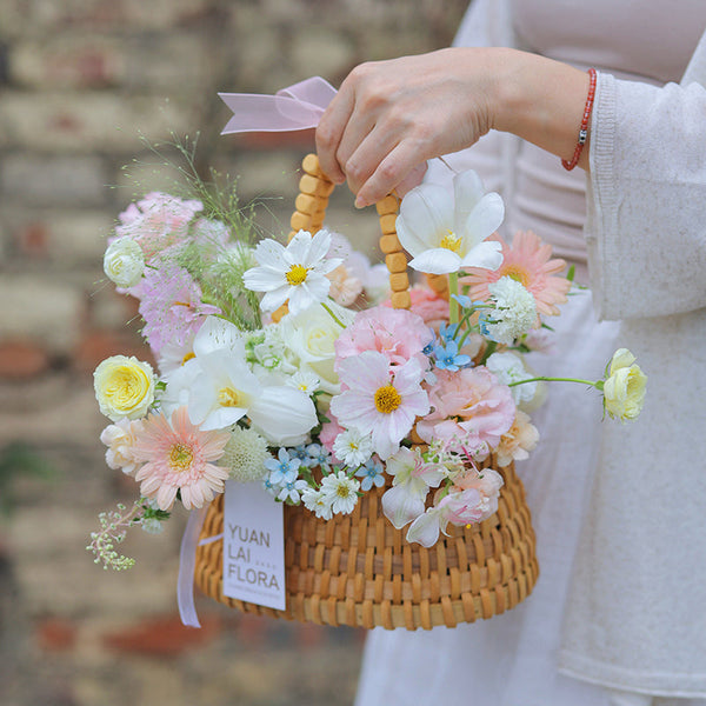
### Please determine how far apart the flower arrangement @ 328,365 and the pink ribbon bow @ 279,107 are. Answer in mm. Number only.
165

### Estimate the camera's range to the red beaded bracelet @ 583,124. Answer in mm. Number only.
680

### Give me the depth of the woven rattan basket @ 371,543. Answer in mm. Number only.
684

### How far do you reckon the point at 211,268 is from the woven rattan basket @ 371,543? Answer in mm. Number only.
178

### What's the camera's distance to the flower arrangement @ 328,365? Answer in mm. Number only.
682

